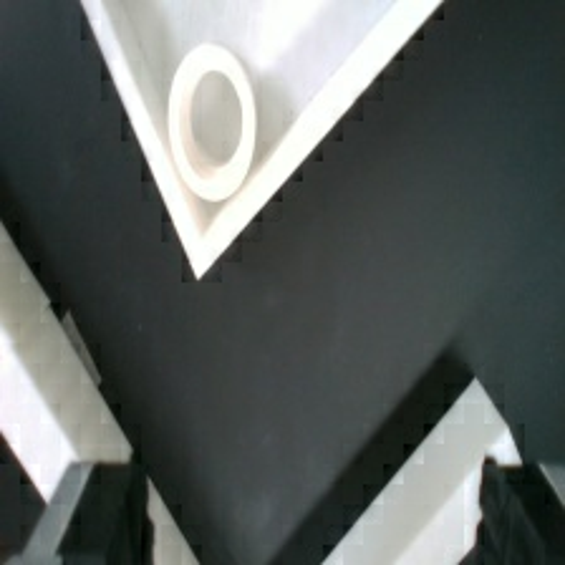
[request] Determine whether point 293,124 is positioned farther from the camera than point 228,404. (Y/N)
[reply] N
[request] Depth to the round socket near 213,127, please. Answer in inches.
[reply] around 6.8 inches
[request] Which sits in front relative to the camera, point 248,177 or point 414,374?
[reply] point 248,177
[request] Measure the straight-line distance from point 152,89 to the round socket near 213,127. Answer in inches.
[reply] around 1.0 inches
